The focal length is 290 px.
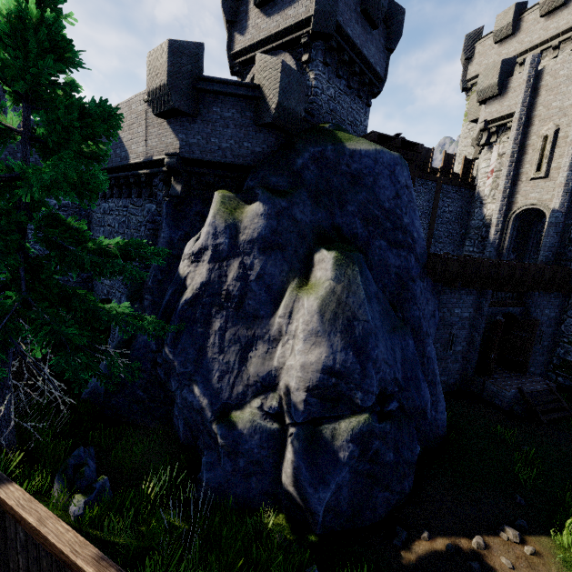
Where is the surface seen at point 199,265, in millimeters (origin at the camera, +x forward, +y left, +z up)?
(8326, 2469, 569)

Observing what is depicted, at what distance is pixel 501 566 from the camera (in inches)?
226

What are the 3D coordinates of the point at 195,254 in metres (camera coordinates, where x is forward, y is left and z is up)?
(8.45, 2.64, 0.92)

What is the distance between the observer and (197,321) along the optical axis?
25.7 ft

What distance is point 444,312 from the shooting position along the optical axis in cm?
1176

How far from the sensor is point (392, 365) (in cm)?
741

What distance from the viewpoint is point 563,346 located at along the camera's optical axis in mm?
14556

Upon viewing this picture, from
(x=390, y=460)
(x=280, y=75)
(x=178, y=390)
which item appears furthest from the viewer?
(x=280, y=75)

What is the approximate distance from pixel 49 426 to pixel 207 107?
10612mm

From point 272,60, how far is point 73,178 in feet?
24.4

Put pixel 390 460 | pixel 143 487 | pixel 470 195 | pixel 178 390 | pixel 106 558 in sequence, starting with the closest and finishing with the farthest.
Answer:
pixel 106 558 → pixel 143 487 → pixel 390 460 → pixel 178 390 → pixel 470 195

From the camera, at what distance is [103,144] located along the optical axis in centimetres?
594

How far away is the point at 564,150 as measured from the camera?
48.5 feet

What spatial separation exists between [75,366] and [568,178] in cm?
2063

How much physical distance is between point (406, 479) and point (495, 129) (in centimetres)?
2038

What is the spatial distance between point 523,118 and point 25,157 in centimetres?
2226

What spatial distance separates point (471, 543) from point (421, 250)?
839cm

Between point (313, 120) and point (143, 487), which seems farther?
point (313, 120)

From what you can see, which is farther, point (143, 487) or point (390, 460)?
point (390, 460)

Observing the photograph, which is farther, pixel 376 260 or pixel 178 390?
pixel 376 260

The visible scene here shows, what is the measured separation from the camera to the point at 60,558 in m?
2.67

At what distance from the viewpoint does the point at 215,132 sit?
9819mm

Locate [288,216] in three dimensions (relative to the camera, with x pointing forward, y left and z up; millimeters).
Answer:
(8738, -83, 2071)
